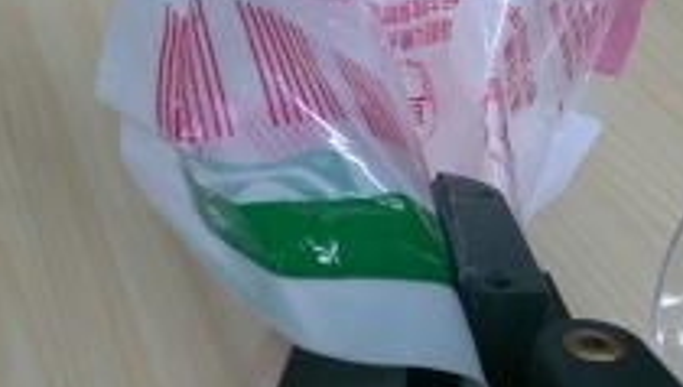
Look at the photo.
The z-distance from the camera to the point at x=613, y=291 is 30 centimeters.
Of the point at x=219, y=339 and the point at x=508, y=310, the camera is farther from the point at x=219, y=339.
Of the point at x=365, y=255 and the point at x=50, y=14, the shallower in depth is the point at x=365, y=255.
